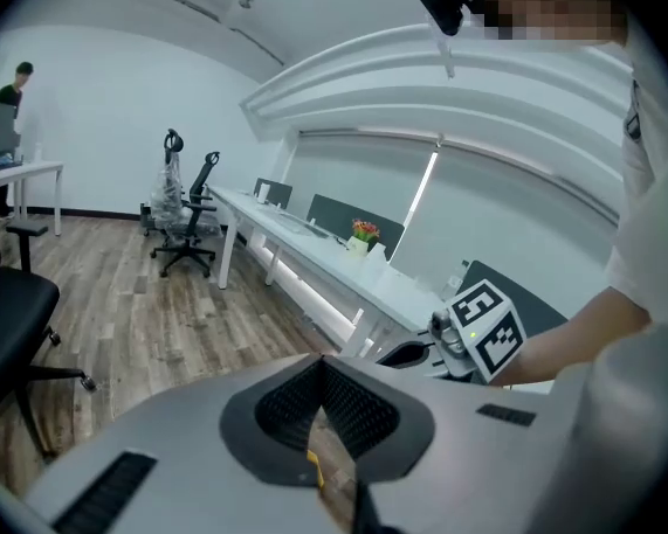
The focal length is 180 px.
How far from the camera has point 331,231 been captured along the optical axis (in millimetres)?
1290

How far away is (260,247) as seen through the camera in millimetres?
2483

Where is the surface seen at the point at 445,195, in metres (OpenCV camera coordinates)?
(0.785, -0.501, 1.100)

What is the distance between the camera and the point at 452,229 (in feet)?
3.534

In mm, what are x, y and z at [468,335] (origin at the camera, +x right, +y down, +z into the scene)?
(131, 66, 144)

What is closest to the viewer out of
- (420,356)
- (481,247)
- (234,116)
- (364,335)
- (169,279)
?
(420,356)

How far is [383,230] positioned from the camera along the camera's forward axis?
1.055 meters

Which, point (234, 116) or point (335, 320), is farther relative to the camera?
point (234, 116)

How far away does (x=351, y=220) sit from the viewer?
118.8 cm

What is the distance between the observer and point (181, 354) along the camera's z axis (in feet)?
2.296

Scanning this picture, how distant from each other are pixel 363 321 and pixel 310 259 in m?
0.294

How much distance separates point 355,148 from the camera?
1.556 m

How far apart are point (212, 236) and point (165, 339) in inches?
36.22

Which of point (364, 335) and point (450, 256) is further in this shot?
point (450, 256)

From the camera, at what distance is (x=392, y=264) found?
133.9 centimetres

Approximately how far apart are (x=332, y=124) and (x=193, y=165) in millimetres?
1975

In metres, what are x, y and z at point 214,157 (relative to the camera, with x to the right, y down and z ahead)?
(-1.444, -1.373, 1.701)

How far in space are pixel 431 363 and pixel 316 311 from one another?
1.429 m

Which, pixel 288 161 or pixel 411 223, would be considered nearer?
pixel 411 223

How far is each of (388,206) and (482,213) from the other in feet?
2.229

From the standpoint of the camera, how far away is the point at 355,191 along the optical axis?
1.555 metres

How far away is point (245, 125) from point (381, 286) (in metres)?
3.107

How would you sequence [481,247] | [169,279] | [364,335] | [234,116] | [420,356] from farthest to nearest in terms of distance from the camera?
[234,116] > [169,279] > [481,247] > [364,335] > [420,356]
